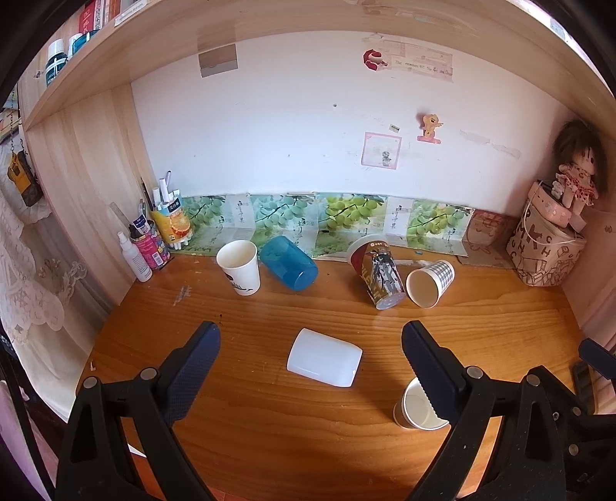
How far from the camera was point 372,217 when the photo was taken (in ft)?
1.69

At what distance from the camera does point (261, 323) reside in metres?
0.39

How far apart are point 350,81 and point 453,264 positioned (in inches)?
16.96

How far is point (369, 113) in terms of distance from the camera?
1.188 feet

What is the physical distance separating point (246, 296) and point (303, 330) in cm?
16.0

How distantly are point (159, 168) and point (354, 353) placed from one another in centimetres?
59.6

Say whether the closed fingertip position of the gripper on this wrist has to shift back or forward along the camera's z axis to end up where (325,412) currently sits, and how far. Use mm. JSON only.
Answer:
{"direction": "forward", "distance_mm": 144}

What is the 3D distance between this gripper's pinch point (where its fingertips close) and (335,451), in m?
0.24

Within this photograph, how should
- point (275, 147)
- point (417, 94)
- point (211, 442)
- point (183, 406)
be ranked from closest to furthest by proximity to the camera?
point (183, 406), point (211, 442), point (417, 94), point (275, 147)

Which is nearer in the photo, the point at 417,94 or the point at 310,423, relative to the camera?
the point at 310,423

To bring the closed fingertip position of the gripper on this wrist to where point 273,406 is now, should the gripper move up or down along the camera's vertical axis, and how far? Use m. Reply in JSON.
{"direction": "down", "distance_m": 0.174}

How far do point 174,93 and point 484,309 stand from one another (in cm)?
78.1

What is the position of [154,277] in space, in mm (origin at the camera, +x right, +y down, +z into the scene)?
(-365, 46, 475)

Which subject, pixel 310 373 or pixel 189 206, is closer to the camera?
pixel 310 373

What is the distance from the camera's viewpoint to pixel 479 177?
0.40 m

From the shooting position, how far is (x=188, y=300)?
1.396 feet

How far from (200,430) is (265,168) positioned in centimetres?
49.4

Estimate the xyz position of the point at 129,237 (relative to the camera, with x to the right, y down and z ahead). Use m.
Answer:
(-0.411, -0.047, 0.429)

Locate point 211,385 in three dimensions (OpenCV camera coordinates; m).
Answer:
(-0.149, 0.195, 0.303)

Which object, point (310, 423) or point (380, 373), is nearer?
point (310, 423)

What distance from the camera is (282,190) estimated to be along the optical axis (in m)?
0.50

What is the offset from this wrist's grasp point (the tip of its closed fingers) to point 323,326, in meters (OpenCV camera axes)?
(0.024, 0.078, 0.248)

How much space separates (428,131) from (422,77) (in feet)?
0.35

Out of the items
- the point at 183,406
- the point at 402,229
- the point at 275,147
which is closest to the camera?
the point at 183,406

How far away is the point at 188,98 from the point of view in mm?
363

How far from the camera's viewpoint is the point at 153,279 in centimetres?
46.9

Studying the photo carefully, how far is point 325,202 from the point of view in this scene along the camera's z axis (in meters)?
0.51
